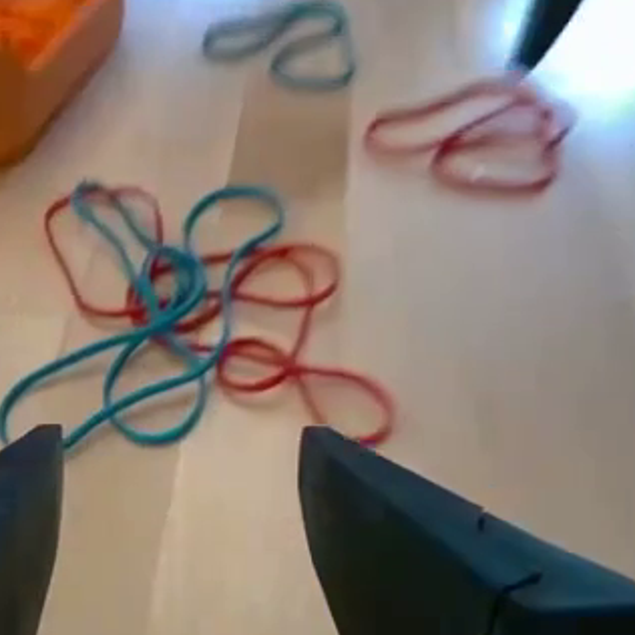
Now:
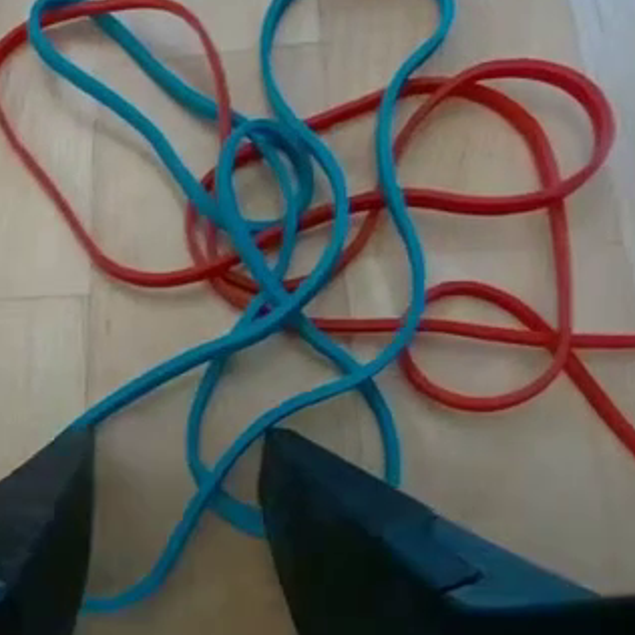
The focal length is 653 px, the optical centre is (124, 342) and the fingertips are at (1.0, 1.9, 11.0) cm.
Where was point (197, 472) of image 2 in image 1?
[106, 401]
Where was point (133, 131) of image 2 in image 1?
[114, 249]
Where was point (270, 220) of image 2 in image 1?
[169, 295]
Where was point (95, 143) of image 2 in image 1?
[93, 251]
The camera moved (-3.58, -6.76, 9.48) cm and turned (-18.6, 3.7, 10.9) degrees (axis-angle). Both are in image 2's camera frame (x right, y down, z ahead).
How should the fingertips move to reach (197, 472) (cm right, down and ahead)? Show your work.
Match in image 1: (106, 401)
Lens distortion: small
Without the rotation = (106, 401) rotated by (18.6, -3.7, -10.9) degrees = (54, 194)
Disparity in y = 194 − 472 = -278 px
Pixels from centre = 194 − 342 = -148 px
Depth = (focal length × move down − pixels from centre × move ahead) / disparity = (653 × (-6.76) − (-148) × 9.48) / (-278) = (-4414.28 − (-1403.04)) / (-278) = -3011.24 / (-278) = 10.8 cm
Right of the camera = (x − centre x) × depth / focal length = (197 − 124) × 10.8 / 653 = 1.2 cm
Down from the camera = (y − centre y) × depth / focal length = (472 − 342) × 10.8 / 653 = 2.2 cm
Offset = (right, down, depth) − fingertips = (1.2, 2.2, 10.8) − (1.0, 1.9, 11.0) = (0.2, 0.3, -0.2) cm
Between the fingers? yes
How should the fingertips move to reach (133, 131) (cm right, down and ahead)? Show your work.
Match in image 1: (114, 249)
Lens distortion: small
Without the rotation = (114, 249) rotated by (18.6, -3.7, -10.9) degrees = (27, 22)
Disparity in y = 22 − 131 = -109 px
Pixels from centre = 22 − 342 = -320 px
Depth = (focal length × move down − pixels from centre × move ahead) / disparity = (653 × (-6.76) − (-320) × 9.48) / (-109) = (-4414.28 − (-3033.6)) / (-109) = -1380.68 / (-109) = 12.7 cm
Right of the camera = (x − centre x) × depth / focal length = (133 − 124) × 12.7 / 653 = 0.2 cm
Down from the camera = (y − centre y) × depth / focal length = (131 − 342) × 12.7 / 653 = -4.1 cm
Offset = (right, down, depth) − fingertips = (0.2, -4.1, 12.7) − (1.0, 1.9, 11.0) = (-0.8, -6.0, 1.7) cm
Between the fingers? no
